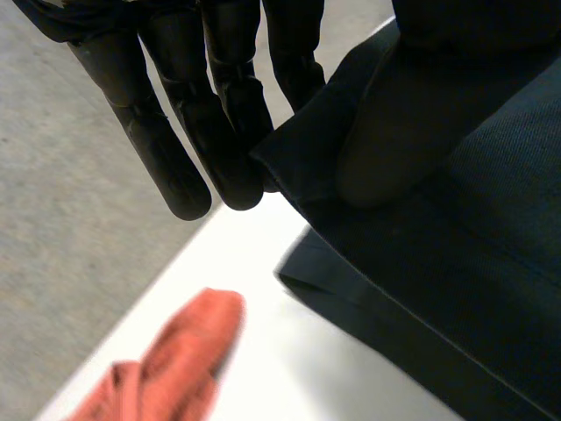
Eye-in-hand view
Checking: how far is the spot at pixel (86, 98) from my camera right now (inches)? Round it. Leave out the unit.
Answer:
22
Checking: how far is the spot at pixel (149, 231) from my camera right now (inches)? Round it. Leave out the unit.
Answer:
25
Checking: how far is the spot at pixel (38, 222) from my camera right now (inches)? Round it. Leave out the unit.
Answer:
21
Checking: how far is the spot at pixel (274, 337) from my camera right now (inches)? Round it. Leave out the unit.
Answer:
12
